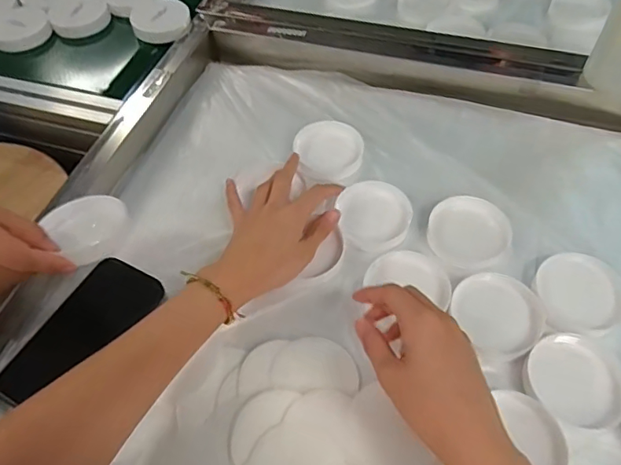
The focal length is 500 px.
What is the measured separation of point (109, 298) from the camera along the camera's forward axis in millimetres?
477

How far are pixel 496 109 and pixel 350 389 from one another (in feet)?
1.250

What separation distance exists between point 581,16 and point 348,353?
591 mm

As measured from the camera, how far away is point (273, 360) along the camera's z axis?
1.386 ft

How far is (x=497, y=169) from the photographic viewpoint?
1.782ft

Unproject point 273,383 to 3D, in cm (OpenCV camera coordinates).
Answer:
(-3.1, 12.5, 41.1)

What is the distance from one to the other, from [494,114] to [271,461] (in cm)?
45.3

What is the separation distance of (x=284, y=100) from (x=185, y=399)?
1.228ft

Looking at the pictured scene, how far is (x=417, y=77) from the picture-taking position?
2.053ft

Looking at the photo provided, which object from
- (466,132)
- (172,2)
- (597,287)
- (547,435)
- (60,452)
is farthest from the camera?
(172,2)

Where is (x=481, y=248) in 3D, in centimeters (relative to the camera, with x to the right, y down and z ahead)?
(16.5, 1.6, 48.0)

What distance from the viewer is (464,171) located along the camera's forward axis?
21.52 inches

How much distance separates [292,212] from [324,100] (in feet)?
0.677

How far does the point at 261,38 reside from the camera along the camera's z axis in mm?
655

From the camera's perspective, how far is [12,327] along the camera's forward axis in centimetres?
44.7

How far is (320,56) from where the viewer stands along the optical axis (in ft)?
2.114

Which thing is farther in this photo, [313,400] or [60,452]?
[313,400]

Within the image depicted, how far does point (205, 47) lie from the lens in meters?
0.653

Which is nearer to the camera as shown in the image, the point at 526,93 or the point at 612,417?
the point at 612,417

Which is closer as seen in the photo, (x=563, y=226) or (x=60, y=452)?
(x=60, y=452)

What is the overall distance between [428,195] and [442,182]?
0.025 m

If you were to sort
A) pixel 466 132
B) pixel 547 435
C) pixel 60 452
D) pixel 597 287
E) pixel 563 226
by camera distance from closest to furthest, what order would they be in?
pixel 60 452
pixel 547 435
pixel 597 287
pixel 563 226
pixel 466 132

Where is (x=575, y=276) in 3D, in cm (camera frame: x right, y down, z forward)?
(24.2, 4.0, 45.4)
